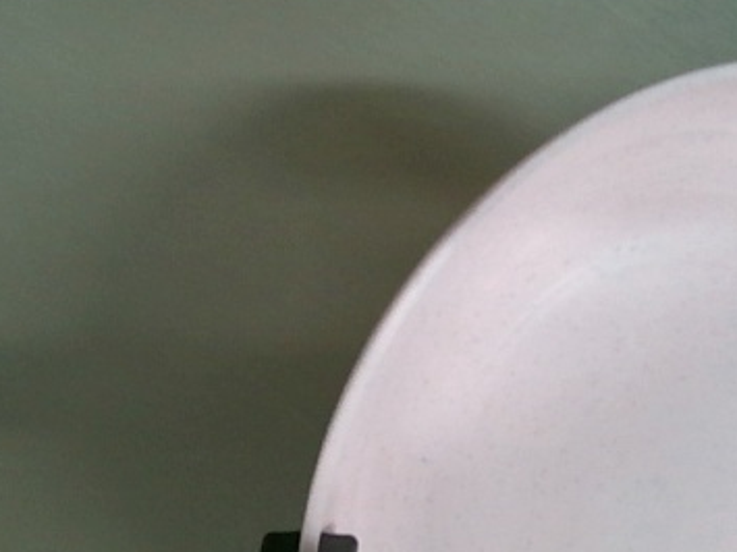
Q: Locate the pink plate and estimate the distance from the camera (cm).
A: [686, 426], 20.4 cm
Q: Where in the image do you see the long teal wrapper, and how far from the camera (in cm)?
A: no long teal wrapper in this image
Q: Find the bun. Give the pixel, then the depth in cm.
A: no bun in this image
